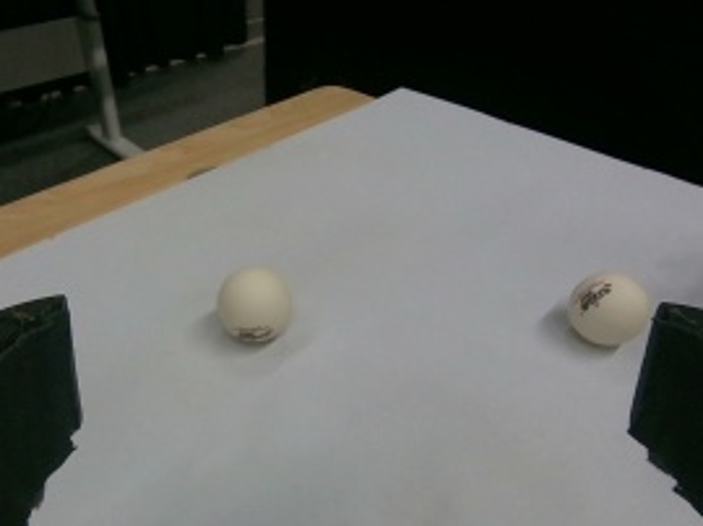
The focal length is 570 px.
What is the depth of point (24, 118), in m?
2.001
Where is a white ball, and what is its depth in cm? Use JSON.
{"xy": [253, 292], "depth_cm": 29.0}
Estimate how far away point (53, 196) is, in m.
0.461
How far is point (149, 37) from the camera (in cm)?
226.1
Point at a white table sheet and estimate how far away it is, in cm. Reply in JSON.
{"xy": [389, 462], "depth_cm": 25.6}
